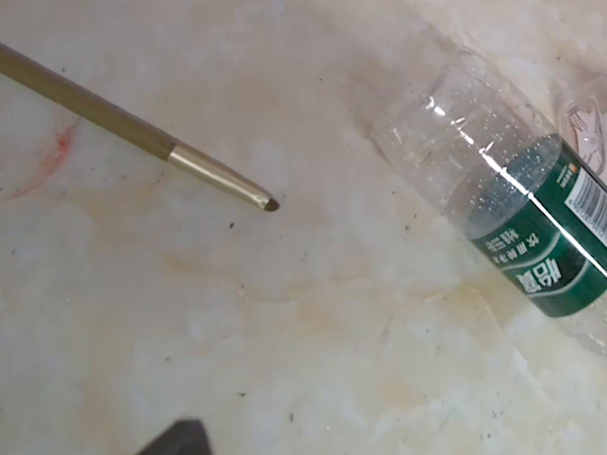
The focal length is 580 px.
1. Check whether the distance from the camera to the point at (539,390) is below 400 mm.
Yes.
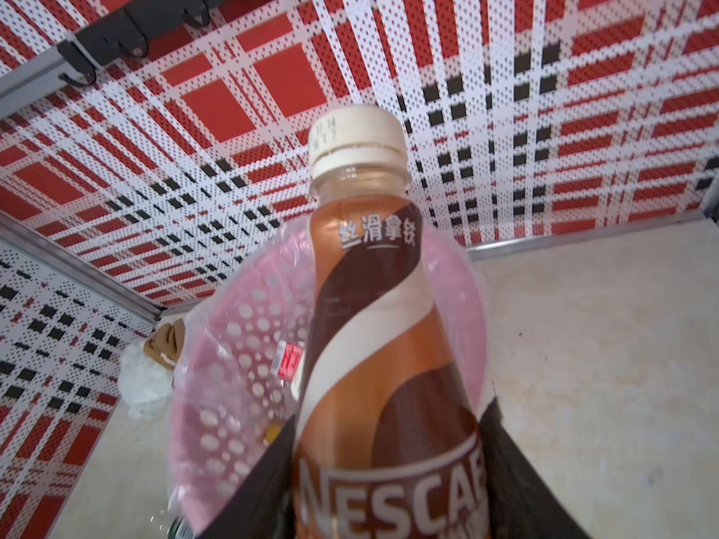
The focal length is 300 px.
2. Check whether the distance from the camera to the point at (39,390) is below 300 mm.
No.
